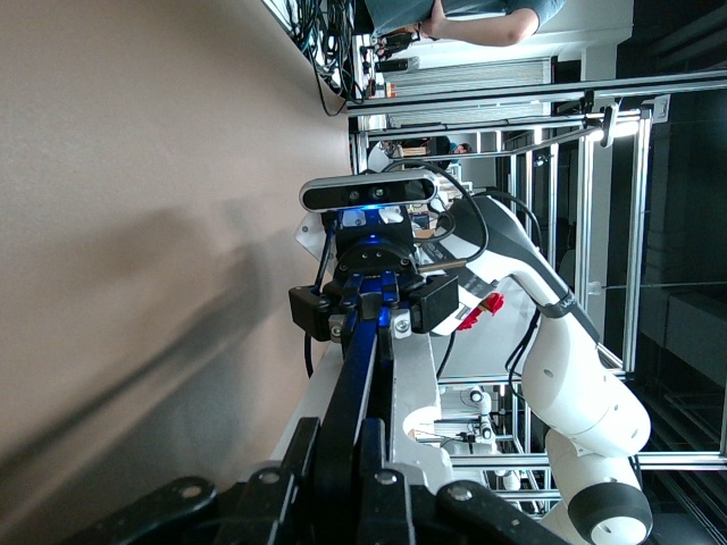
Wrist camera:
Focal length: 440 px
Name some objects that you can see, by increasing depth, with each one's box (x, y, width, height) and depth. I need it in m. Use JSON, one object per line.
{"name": "aluminum frame", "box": [348, 70, 379, 47], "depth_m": 1.276}
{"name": "aluminum frame", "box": [450, 452, 277, 19], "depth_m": 1.454}

